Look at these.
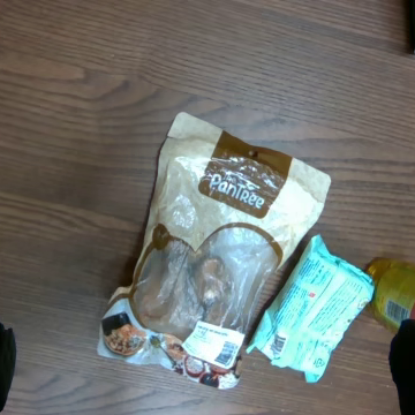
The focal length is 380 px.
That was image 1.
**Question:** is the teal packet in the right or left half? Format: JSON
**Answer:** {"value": "right"}

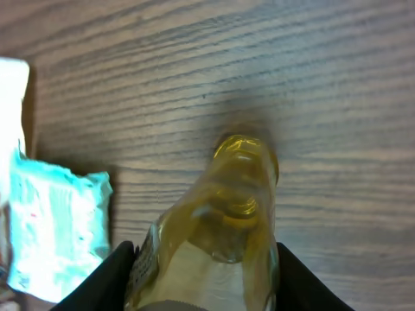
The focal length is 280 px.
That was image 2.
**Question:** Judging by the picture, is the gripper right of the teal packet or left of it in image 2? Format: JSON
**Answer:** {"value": "right"}

